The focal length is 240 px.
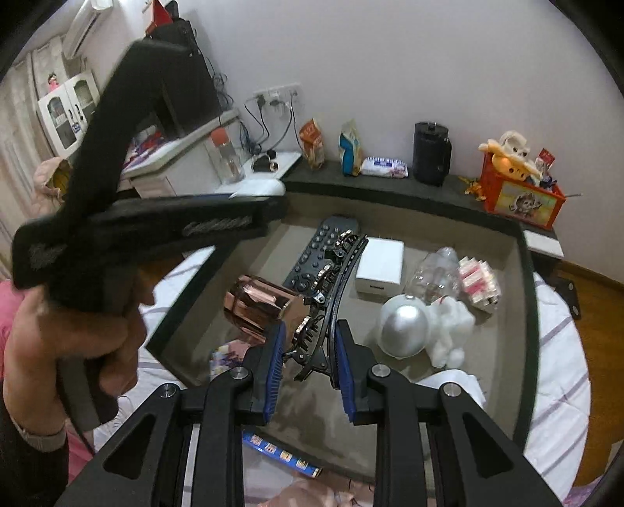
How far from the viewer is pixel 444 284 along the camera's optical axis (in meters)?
0.18

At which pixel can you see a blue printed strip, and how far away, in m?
(283, 456), 0.128 m

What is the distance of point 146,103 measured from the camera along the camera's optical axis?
6.1 cm

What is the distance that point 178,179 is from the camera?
2.681 ft

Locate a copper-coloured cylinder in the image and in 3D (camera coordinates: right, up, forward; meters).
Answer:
(259,308), at (-0.033, -0.028, 0.161)

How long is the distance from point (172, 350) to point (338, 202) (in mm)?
224

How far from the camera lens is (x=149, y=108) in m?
0.06

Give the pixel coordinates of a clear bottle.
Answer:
(433,273)

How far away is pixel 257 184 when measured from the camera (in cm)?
17.3

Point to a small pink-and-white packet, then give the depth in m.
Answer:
(478,279), 0.153 m

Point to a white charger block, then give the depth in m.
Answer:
(380,265), 0.203 m

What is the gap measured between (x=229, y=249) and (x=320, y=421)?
17.6cm

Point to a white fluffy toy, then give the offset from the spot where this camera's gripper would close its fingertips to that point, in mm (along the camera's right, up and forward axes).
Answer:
[449, 326], offset (89, -1, 3)

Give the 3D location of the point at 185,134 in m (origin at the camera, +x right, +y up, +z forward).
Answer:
(-0.520, 0.568, 0.817)

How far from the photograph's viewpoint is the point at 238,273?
249 mm

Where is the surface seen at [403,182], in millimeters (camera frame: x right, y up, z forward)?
(371, 328, 837)

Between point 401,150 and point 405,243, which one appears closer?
point 405,243

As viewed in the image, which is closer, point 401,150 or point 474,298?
point 474,298

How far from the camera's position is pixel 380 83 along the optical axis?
0.69 metres

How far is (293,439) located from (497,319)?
0.660ft

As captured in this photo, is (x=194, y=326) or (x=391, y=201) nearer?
(x=194, y=326)

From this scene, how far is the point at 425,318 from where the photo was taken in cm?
14.6

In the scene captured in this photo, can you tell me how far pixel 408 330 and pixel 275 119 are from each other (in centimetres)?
112.1
